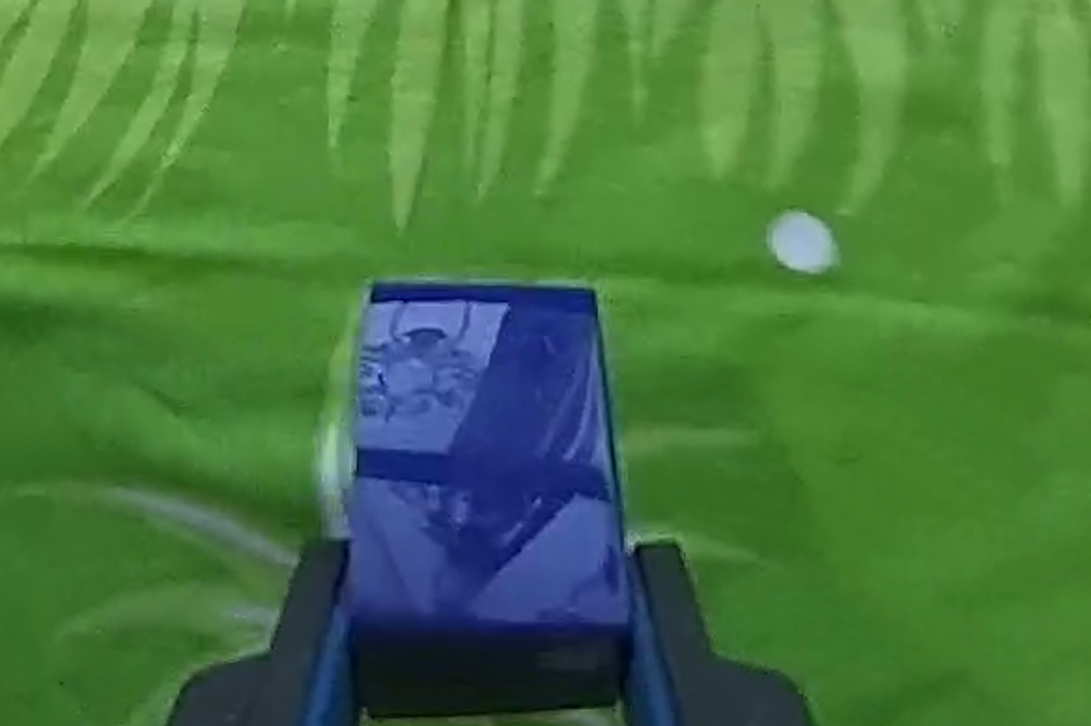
Measure the width of the dark blue block at (482, 590) from the image. -> The dark blue block at (482, 590) is roughly 27 mm across.
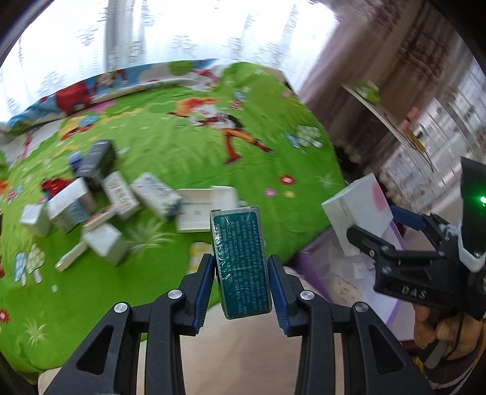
Measure the width of the teal-faced box at (242, 273) from the image. -> The teal-faced box at (242, 273) is roughly 29 mm across.
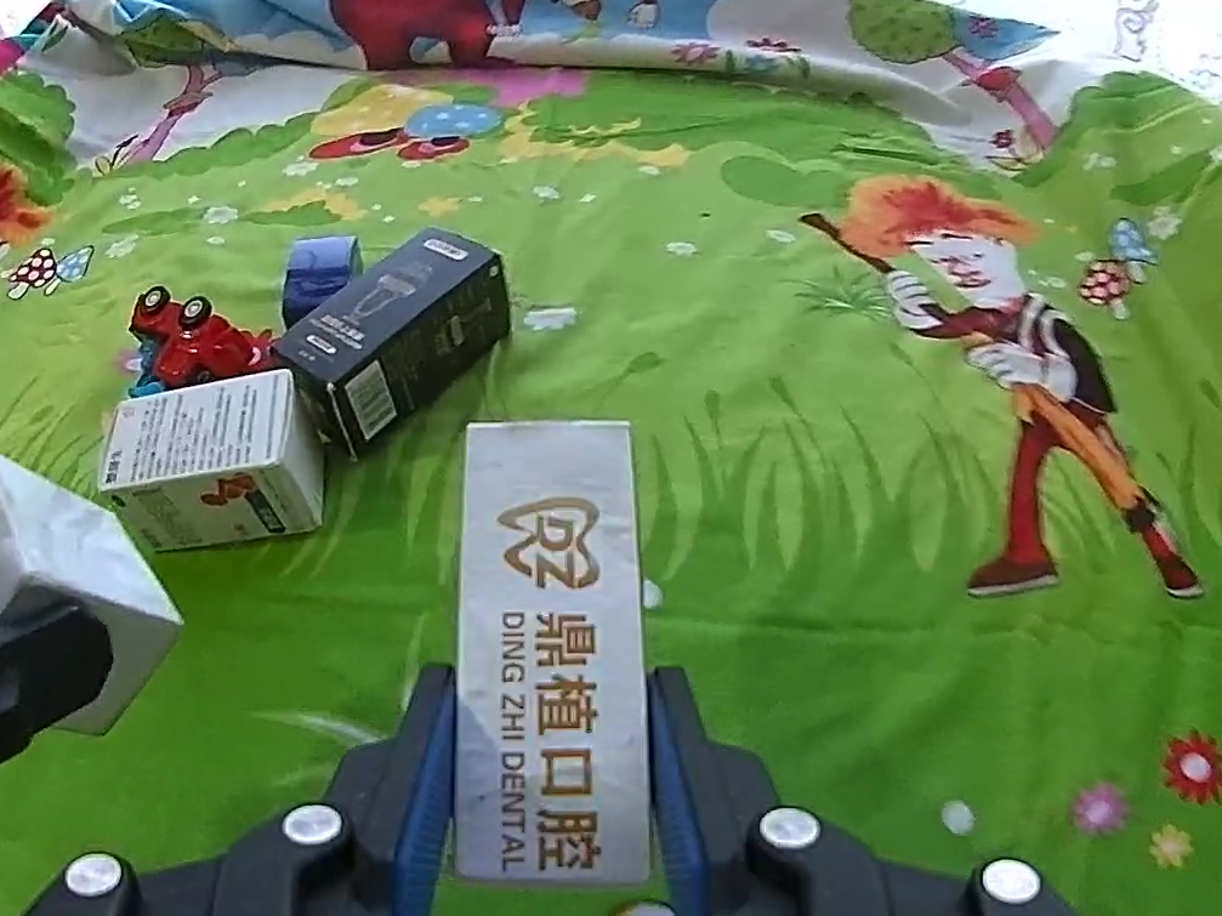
Measure the width of the white carton at (553, 778) from the image. -> The white carton at (553, 778) is roughly 29 mm across.
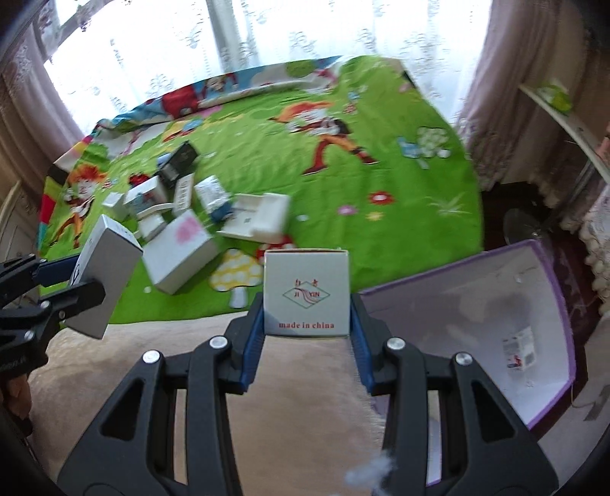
Measure the width of the small white box at (305, 290) from the image. -> The small white box at (305, 290) is roughly 40 mm across.
